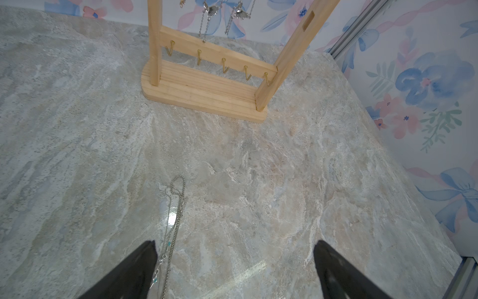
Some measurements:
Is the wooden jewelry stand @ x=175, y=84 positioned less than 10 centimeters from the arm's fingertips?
Nope.

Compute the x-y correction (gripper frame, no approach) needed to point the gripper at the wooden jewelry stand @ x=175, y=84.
Left: 11.3 centimeters, up: 5.3 centimeters.

